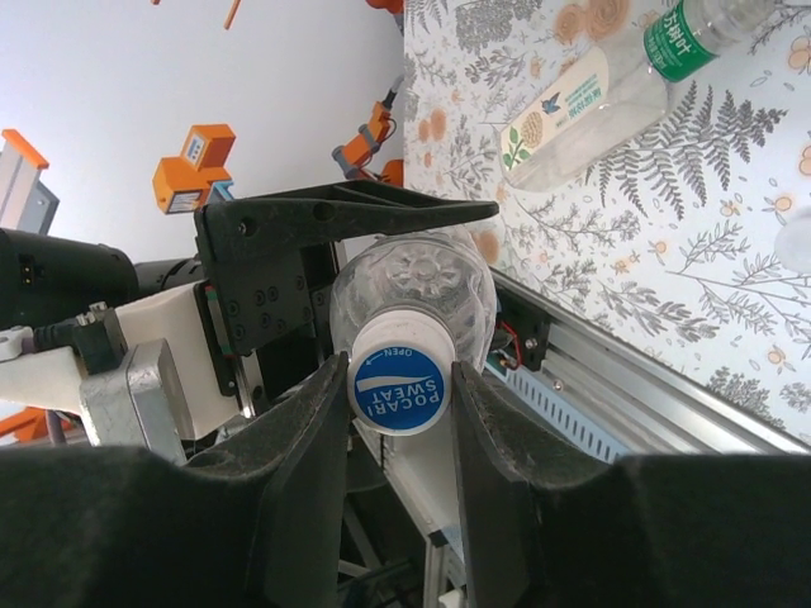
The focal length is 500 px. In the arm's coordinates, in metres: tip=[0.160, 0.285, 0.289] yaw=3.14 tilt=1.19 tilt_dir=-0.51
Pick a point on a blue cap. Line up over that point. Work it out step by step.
Blue cap: at (402, 392)
Going straight down, the gripper lands: right of the image
Error right in the image ≈ 0.013 m (measured parallel to the ground, though from here the point appears left of the landing spot)
Error up in the image ≈ 0.000 m
Image right, in the arm's axes = (cos(yaw), sin(yaw)) = (cos(3.14), sin(3.14)) = (-1.000, 0.002)
Image up, in the arm's axes = (-sin(yaw), cos(yaw)) = (-0.002, -1.000)
Move = error right × image right + error up × image up = 0.013 × (-1.000, 0.002) + 0.000 × (-0.002, -1.000) = (-0.013, 0.000) m
Target = tip + move = (0.160, 0.285) + (-0.013, 0.000) = (0.147, 0.285) m
Distance to move = √((-0.013)² + 0.000²) = 0.013 m
Lined up before the move (within 0.02 m)? 0.013 < 0.02, so yes
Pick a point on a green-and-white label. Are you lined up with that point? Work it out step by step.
Green-and-white label: at (677, 46)
Going straight down, the gripper lands: right of the image
Error right in the image ≈ -0.115 m
Error up in the image ≈ 0.103 m
Image right, in the arm's axes = (cos(yaw), sin(yaw)) = (cos(3.14), sin(3.14)) = (-1.000, 0.002)
Image up, in the arm's axes = (-sin(yaw), cos(yaw)) = (-0.002, -1.000)
Move = error right × image right + error up × image up = -0.115 × (-1.000, 0.002) + 0.103 × (-0.002, -1.000) = (0.115, -0.103) m
Target = tip + move = (0.160, 0.285) + (0.115, -0.103) = (0.275, 0.182) m
Distance to move = √(0.115² + (-0.103)²) = 0.154 m
Lined up (within 0.02 m)? 0.154 ≥ 0.02, so no
